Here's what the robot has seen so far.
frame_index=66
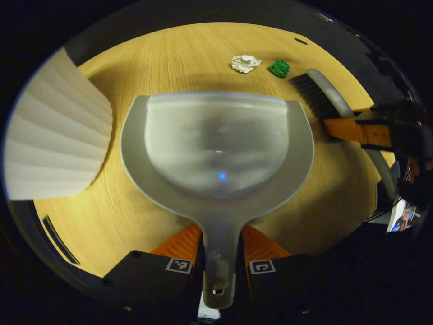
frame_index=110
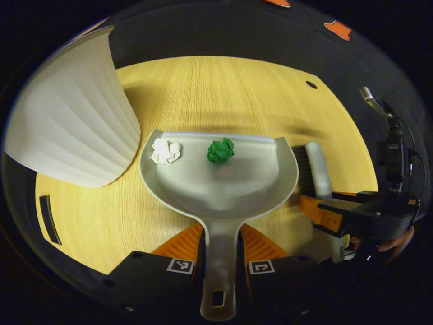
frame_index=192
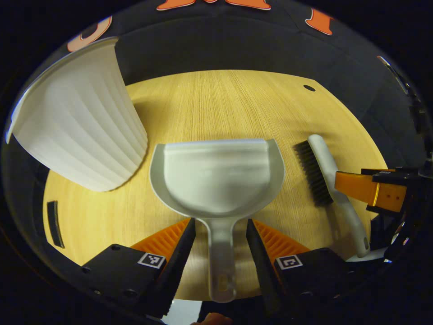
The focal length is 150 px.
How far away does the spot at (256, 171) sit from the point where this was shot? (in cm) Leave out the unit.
21.0
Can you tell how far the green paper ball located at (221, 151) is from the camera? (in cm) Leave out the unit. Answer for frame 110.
17.0
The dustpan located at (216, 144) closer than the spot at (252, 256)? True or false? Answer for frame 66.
False.
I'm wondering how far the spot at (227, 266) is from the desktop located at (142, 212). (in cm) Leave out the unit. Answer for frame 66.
11.4
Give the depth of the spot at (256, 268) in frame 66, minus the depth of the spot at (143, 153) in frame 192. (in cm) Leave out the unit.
-16.8
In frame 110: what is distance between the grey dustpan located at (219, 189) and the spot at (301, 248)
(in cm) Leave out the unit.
18.3
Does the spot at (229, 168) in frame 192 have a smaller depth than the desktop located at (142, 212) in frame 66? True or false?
False.
